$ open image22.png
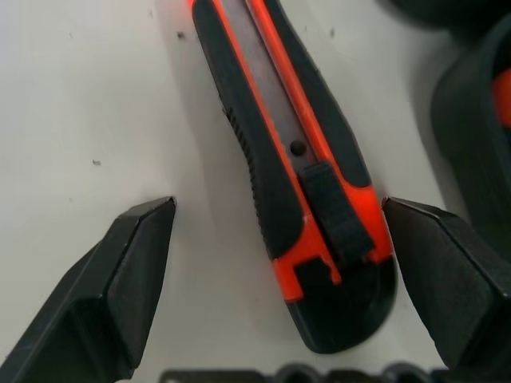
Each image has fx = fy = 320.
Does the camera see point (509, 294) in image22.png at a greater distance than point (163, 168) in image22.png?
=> No
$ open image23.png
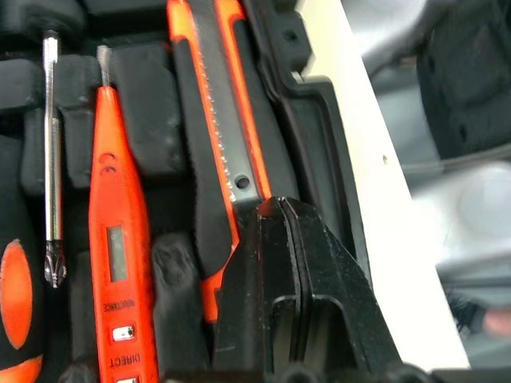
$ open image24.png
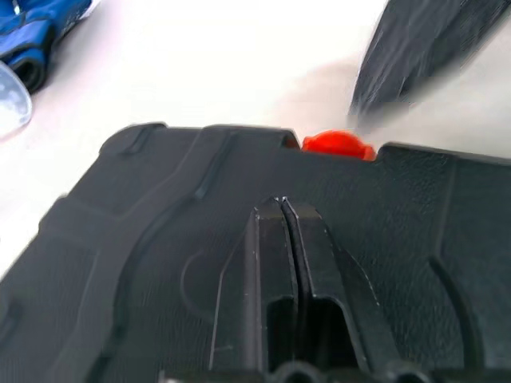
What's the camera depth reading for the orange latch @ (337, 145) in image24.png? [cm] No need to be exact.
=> The depth is 13 cm.
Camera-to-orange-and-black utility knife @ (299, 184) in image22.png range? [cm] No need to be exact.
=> 9 cm or so.
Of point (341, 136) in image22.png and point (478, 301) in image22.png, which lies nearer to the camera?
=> Point (478, 301) in image22.png is in front.
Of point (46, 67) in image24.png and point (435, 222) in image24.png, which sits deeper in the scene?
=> Point (46, 67) in image24.png is further away.
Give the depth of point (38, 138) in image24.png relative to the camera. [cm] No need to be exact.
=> Depth: 29 cm.
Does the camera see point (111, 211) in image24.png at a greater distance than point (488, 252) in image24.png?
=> Yes
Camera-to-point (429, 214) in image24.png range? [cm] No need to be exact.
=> 10 cm or so.
